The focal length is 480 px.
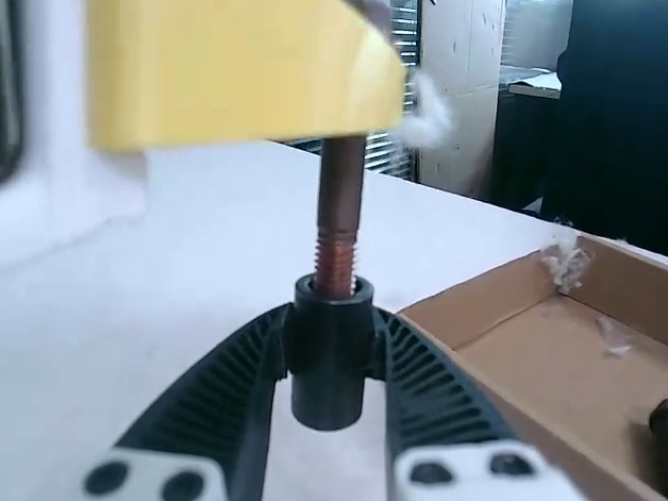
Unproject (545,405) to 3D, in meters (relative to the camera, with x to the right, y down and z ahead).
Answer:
(0.092, 0.068, 0.208)

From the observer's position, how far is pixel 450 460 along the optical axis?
0.077 meters

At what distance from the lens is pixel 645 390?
0.707 ft

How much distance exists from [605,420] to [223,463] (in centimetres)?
18.4

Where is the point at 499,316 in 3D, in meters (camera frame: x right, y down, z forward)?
(0.087, 0.034, 0.249)

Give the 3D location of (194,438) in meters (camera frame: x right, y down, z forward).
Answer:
(-0.024, 0.033, 0.084)

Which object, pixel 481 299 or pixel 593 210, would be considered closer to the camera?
pixel 481 299

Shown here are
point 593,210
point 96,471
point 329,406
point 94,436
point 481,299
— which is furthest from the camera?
point 593,210

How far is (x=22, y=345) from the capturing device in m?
0.240

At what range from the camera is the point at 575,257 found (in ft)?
0.834

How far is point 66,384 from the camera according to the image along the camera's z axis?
0.217m

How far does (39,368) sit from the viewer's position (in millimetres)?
225

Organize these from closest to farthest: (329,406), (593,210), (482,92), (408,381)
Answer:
1. (408,381)
2. (329,406)
3. (593,210)
4. (482,92)

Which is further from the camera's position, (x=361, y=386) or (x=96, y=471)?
(x=361, y=386)

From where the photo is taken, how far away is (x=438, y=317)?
8.71 inches

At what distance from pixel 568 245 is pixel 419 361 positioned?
0.603 feet

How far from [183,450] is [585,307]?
0.811 feet

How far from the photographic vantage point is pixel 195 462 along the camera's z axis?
0.252ft

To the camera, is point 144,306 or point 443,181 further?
point 443,181

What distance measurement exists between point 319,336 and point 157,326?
17.3 centimetres

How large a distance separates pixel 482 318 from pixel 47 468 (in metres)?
0.196

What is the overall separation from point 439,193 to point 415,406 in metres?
0.395

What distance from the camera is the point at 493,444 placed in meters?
0.081
